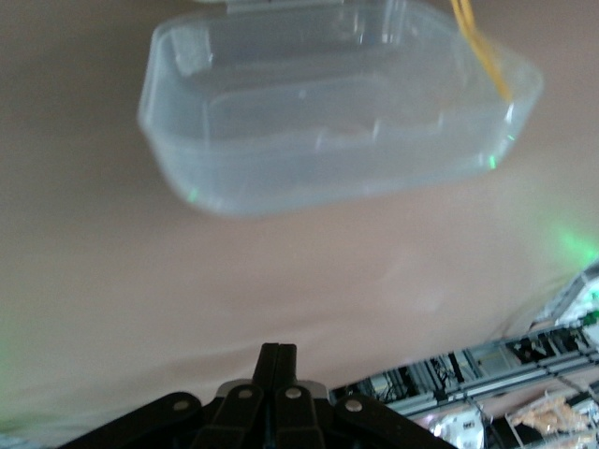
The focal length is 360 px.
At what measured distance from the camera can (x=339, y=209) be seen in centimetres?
30.5

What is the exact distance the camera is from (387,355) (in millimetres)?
619

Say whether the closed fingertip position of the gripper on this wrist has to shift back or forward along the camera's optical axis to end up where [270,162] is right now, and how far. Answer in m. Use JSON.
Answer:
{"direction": "forward", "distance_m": 0.070}

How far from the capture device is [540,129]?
29.4cm

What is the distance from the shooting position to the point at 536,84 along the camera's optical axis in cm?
25.3

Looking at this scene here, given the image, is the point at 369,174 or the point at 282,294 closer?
the point at 369,174

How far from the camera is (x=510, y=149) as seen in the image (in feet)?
0.99

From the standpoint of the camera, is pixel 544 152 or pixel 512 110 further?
pixel 544 152

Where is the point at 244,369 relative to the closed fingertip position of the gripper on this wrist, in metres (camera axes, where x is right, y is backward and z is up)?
(-0.070, -0.339, -0.134)

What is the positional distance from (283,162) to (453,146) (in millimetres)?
127

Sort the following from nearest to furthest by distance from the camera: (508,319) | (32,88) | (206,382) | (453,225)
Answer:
1. (32,88)
2. (453,225)
3. (206,382)
4. (508,319)

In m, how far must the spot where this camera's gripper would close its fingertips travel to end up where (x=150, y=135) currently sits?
0.14

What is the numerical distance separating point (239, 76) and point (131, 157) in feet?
0.27

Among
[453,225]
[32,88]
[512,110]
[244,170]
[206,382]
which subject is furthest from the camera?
[206,382]

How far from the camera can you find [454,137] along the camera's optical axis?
256mm

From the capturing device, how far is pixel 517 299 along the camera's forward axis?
578 millimetres

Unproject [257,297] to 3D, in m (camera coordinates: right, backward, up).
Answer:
(-0.046, -0.373, -0.071)

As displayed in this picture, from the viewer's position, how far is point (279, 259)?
0.33 meters

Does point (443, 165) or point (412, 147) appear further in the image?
point (443, 165)

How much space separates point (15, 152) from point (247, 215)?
0.464 ft

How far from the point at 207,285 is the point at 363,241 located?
0.501 ft

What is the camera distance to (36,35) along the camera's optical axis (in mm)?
162

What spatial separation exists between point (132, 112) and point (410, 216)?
24.5 cm

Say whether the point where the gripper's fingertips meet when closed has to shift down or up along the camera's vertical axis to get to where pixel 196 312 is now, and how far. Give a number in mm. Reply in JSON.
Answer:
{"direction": "down", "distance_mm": 23}

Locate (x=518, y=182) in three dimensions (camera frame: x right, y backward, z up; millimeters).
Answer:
(205, -341, 43)

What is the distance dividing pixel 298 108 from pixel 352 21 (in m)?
0.06

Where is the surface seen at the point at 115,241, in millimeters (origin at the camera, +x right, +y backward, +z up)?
(-138, -267, -10)
